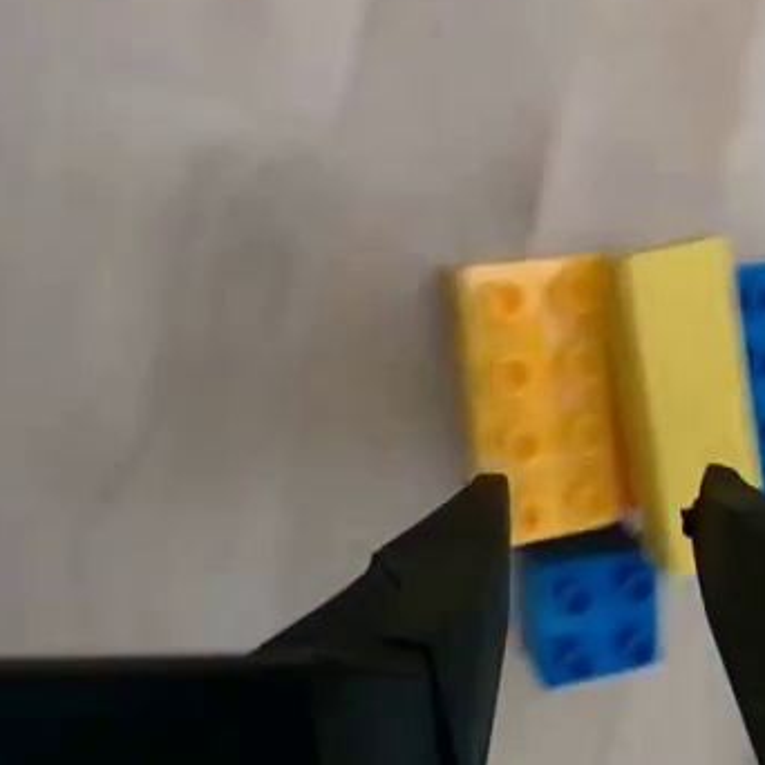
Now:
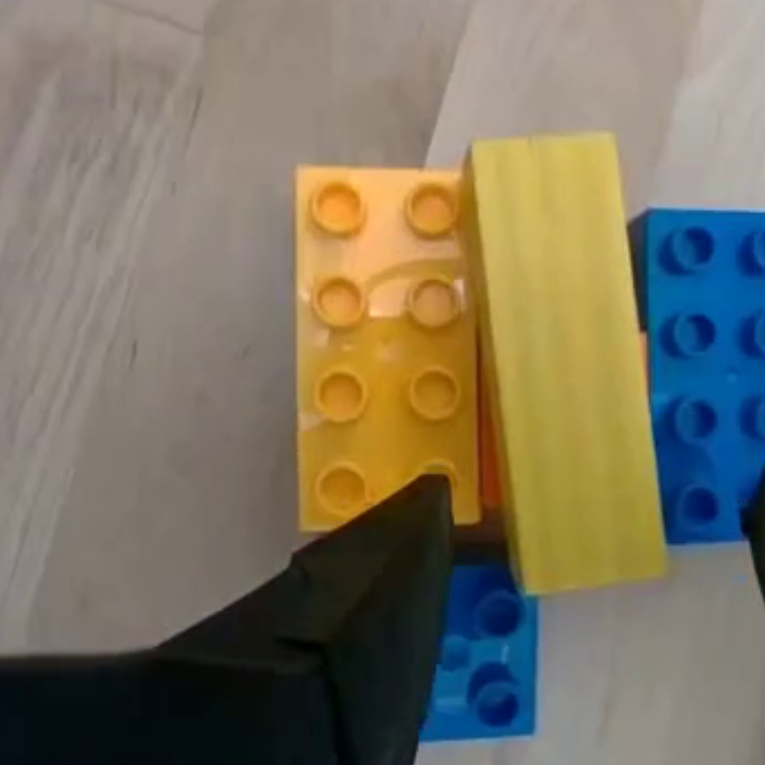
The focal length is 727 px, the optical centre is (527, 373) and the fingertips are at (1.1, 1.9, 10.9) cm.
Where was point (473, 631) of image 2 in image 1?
[620, 600]
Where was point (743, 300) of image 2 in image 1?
out of view
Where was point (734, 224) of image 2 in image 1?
out of view
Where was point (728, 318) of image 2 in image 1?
out of view
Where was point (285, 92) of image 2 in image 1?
[417, 178]
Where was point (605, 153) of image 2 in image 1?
[719, 260]
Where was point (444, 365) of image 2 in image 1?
[587, 414]
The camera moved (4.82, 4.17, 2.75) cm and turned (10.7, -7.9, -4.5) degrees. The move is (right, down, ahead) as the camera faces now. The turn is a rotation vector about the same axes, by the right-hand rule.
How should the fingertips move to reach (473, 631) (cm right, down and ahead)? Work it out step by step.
Match in image 1: (620, 600)
Lens distortion: small
Corrected for the turn = (620, 600) rotated by (-10.7, 7.9, 4.5) degrees = (711, 781)
Disparity in x = 711 - 473 = 238 px
Pixels from centre = 711 - 527 = 184 px
Depth = (focal length * move right - pixels from centre * move ahead) / disparity = (727 * 4.82 - 184 * 2.75) / 238 = (3504.14 - 506) / 238 = 2998.14 / 238 = 12.6 cm
Right of the camera = (x - centre x) * depth / focal length = (473 - 527) * 12.6 / 727 = -0.9 cm
Down from the camera = (y - centre y) * depth / focal length = (631 - 373) * 12.6 / 727 = 4.5 cm
From the fingertips = (right, down, depth) - fingertips = (-0.9, 4.5, 12.6) - (1.1, 1.9, 10.9) = (-2.0, 2.6, 1.7) cm
Between the fingers? no
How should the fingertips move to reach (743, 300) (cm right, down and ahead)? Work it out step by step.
Match in image 1: out of view, so can't triangulate
Depth ~ 13.6 cm
Right of the camera = (x - centre x) * depth / focal length = (743 - 527) * 13.6 / 727 = 4.0 cm
Down from the camera = (y - centre y) * depth / focal length = (300 - 373) * 13.6 / 727 = -1.4 cm
From the fingertips = (right, down, depth) - fingertips = (4.0, -1.4, 13.6) - (1.1, 1.9, 10.9) = (2.9, -3.3, 2.7) cm
Between the fingers? no
